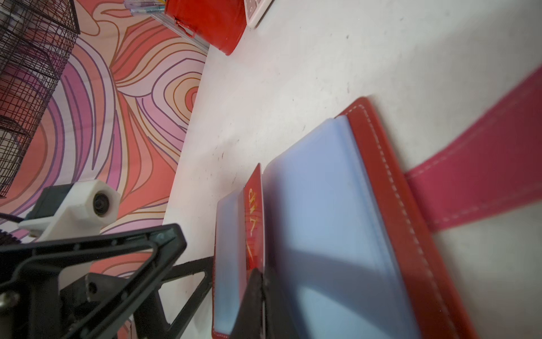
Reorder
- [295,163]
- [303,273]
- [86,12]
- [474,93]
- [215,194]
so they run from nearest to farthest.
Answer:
[474,93] < [303,273] < [295,163] < [215,194] < [86,12]

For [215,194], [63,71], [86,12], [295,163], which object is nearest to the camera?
[295,163]

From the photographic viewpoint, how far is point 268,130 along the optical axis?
17.0 cm

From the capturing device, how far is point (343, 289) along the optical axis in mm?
76

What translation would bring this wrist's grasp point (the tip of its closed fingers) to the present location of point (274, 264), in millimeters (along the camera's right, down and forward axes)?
(10, 1, 14)

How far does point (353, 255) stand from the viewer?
7.6 centimetres

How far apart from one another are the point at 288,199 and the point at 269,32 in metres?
0.205

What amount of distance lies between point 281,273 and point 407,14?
137 millimetres

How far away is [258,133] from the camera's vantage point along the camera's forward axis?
0.601 feet

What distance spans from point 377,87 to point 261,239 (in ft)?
0.319

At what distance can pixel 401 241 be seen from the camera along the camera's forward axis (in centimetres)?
6.5

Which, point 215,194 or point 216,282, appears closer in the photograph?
point 216,282

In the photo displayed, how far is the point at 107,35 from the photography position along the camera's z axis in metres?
0.494

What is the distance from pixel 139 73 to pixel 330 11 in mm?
562

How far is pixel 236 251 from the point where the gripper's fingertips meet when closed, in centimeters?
4.6

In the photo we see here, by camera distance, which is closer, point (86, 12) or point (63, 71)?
point (63, 71)

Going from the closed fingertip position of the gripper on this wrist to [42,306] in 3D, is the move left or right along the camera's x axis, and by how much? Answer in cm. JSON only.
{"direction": "left", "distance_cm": 9.2}

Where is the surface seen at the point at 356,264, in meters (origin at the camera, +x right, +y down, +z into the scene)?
(0.038, 0.035, 0.074)

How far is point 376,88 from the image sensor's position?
9.5cm

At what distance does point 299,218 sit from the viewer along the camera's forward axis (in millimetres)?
102

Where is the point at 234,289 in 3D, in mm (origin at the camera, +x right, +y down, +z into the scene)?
(-17, 77, 129)

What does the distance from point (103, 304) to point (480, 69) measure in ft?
0.549

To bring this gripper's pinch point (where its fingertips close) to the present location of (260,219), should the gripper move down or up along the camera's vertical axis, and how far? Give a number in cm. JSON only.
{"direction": "up", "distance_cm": 2.2}

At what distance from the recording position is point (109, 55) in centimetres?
49.1

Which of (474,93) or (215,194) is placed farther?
(215,194)

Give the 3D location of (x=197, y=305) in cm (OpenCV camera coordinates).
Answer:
(-5.3, 10.9, 16.1)
